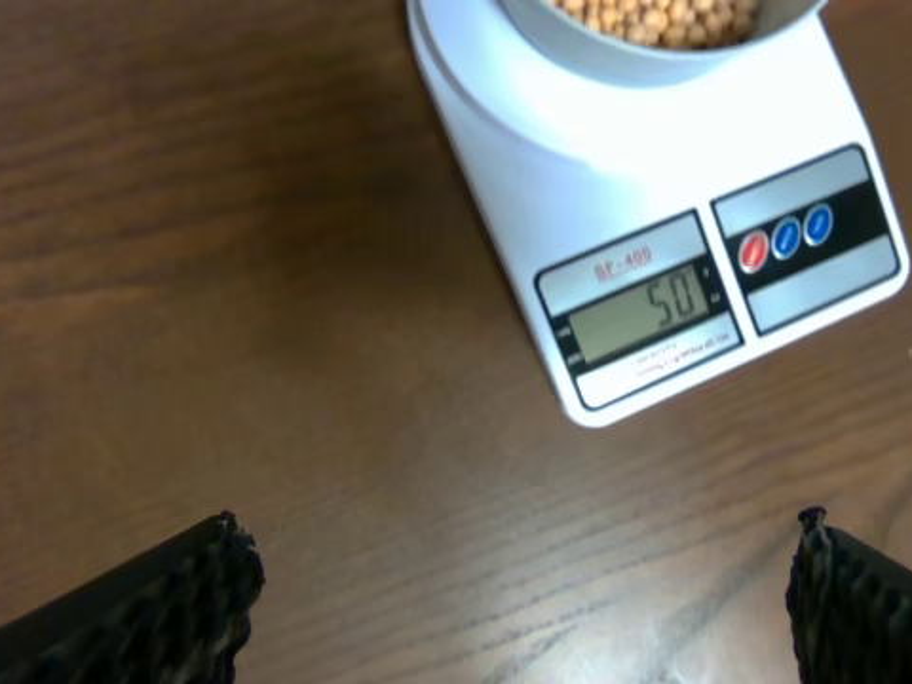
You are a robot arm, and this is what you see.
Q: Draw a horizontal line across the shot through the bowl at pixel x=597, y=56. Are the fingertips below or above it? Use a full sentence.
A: The fingertips appear below the bowl at pixel x=597, y=56 in the shot.
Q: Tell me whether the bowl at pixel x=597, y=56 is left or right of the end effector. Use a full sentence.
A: The bowl at pixel x=597, y=56 lies to the gripper's right.
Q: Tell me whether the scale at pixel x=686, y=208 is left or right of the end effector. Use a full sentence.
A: The scale at pixel x=686, y=208 lies to the gripper's right.
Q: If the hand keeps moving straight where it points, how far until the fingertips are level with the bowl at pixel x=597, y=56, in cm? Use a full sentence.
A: The forward offset of the bowl at pixel x=597, y=56 from the gripper's fingertips along the gripper's axis is 12.0 cm.
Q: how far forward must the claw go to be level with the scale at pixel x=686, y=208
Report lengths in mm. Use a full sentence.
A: Counting only the direction the gripper points, the scale at pixel x=686, y=208 is ahead of the jaw tips by 157 mm.
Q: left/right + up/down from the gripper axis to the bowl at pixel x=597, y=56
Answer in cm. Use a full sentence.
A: The in-plane displacement from the gripper axis to the bowl at pixel x=597, y=56 amounts to 2.0 cm to the right and 6.8 cm up.
